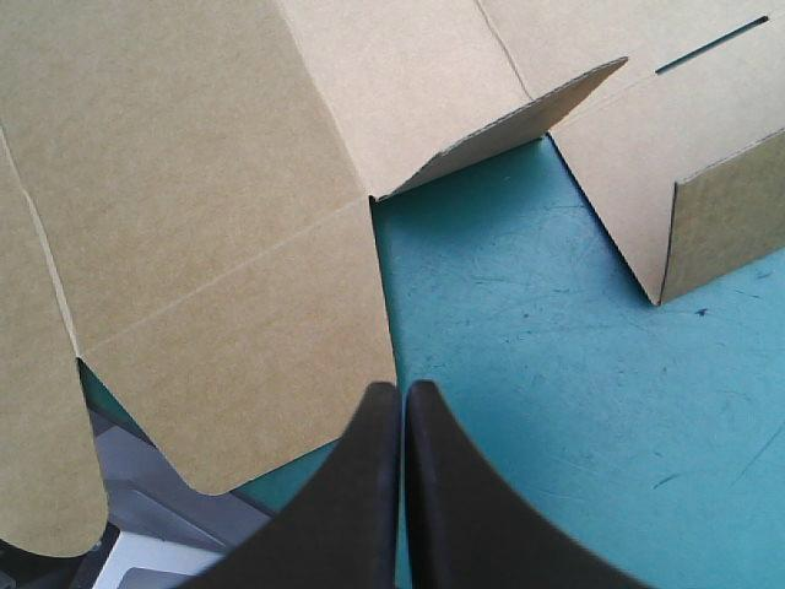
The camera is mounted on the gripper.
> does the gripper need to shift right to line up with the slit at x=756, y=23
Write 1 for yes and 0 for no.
1
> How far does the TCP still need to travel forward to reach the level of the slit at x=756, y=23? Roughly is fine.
Approximately 23 centimeters
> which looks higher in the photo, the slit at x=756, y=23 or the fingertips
The slit at x=756, y=23
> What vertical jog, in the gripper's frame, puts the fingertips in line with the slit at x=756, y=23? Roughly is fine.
Up 8 centimeters
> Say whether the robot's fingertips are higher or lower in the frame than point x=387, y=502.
Higher
